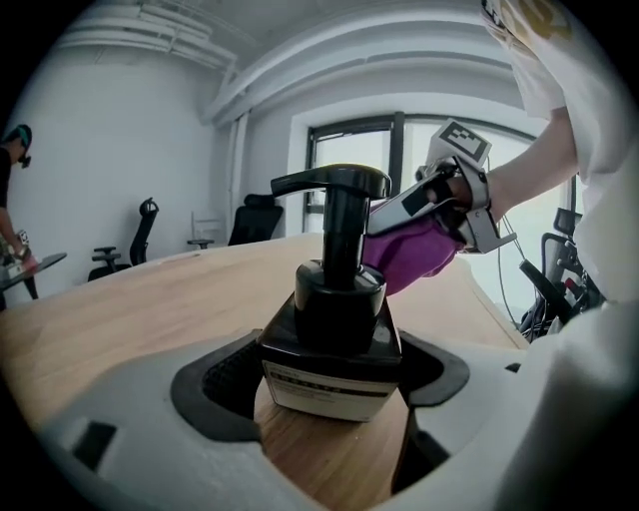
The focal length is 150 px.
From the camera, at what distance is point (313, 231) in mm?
1661

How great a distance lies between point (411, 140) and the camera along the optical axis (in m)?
0.99

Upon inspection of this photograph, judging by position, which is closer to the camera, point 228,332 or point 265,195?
point 228,332

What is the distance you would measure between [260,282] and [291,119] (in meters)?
1.64

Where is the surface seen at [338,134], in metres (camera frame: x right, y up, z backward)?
(0.128, 1.188, -1.232)

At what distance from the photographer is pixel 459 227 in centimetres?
14.1

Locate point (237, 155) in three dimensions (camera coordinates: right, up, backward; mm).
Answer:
(-967, 1108, -1334)

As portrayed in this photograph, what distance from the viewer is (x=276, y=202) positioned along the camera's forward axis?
4.587 ft

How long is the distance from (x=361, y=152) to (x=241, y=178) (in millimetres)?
1338

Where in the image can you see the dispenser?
(334, 329)

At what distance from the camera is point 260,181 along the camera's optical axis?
1496 mm

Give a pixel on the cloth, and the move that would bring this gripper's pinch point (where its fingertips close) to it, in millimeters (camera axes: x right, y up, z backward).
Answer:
(409, 251), offset (85, 59, -45)

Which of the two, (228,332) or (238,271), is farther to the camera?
(238,271)

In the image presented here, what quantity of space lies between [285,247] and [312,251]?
10.0 centimetres

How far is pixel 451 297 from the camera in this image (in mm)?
233

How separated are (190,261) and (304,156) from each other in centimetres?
151.3

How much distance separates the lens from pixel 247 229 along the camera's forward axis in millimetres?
1315

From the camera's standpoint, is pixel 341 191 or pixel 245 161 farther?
pixel 245 161

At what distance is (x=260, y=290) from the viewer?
22.2 centimetres
